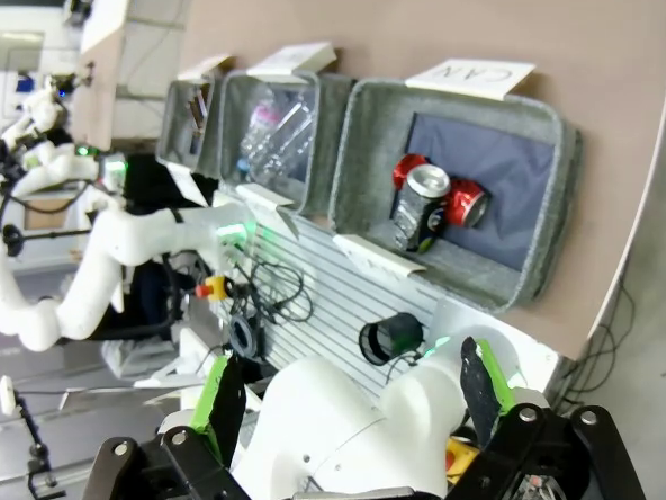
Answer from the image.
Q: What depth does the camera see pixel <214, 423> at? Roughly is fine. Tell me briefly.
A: 11 centimeters or so.
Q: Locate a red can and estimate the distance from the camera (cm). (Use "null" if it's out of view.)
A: <465, 204>, 48 centimeters
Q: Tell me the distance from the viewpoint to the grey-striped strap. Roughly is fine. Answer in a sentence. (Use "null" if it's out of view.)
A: null
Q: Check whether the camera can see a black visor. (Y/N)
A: N
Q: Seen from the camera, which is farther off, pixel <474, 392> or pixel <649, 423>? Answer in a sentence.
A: That would be pixel <649, 423>.
